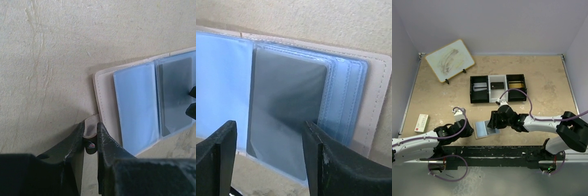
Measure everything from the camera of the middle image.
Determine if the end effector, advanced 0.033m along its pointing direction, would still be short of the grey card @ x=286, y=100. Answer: no
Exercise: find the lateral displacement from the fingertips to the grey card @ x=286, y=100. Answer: From here, 1.2cm right.
